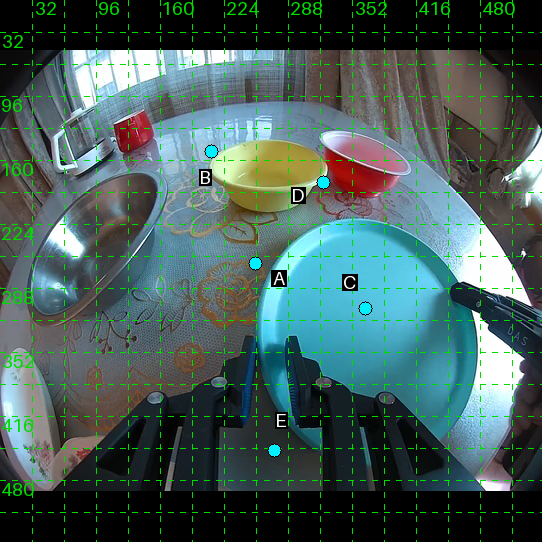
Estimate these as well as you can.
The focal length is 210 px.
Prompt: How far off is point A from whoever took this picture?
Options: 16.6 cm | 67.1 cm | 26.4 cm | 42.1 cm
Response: 16.6 cm

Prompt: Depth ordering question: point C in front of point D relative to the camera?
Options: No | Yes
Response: Yes

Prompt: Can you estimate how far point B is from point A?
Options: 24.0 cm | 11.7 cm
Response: 24.0 cm

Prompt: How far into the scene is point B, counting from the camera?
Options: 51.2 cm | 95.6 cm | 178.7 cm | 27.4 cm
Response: 27.4 cm

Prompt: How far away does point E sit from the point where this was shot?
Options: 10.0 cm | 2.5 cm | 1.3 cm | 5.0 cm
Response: 10.0 cm

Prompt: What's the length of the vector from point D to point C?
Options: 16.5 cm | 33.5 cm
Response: 16.5 cm

